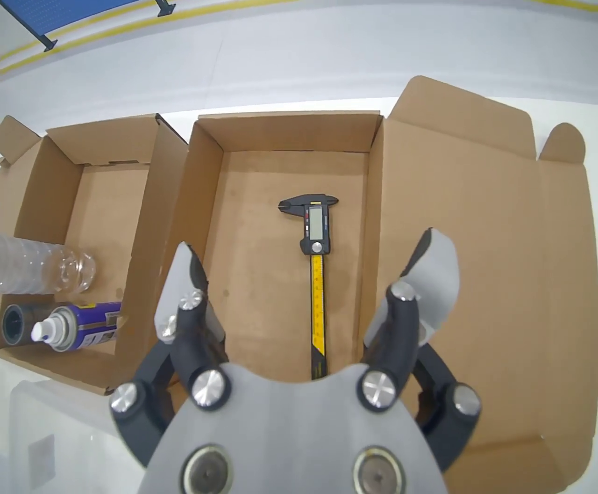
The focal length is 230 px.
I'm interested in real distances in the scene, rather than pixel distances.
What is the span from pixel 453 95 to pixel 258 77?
1.488 m

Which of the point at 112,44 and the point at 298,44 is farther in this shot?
the point at 112,44

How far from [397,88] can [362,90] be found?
189 mm

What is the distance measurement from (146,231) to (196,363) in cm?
24.2

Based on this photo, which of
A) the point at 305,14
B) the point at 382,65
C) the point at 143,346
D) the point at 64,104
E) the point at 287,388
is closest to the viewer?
the point at 287,388

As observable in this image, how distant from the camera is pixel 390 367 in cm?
6.4

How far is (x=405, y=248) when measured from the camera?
198 millimetres

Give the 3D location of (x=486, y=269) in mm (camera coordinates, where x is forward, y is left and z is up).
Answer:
(206, -178, -31)

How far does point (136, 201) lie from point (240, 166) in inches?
6.67

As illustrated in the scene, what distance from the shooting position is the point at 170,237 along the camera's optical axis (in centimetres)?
23.6

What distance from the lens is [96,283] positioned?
12.13 inches

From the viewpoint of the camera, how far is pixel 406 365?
65mm

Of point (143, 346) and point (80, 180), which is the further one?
point (80, 180)

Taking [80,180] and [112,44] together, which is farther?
[112,44]

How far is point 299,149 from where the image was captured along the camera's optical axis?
0.976 feet

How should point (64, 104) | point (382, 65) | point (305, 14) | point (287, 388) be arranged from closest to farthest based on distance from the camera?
point (287, 388) < point (382, 65) < point (305, 14) < point (64, 104)

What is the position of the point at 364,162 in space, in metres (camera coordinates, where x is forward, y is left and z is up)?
(0.281, -0.083, 0.094)

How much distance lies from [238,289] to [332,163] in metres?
0.197

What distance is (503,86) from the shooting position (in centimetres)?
110.9

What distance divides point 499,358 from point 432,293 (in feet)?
0.636

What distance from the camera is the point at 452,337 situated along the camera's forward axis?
0.188 meters

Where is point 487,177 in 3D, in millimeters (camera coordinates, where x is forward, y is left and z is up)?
(227, -199, 63)

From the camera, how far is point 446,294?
8.0cm
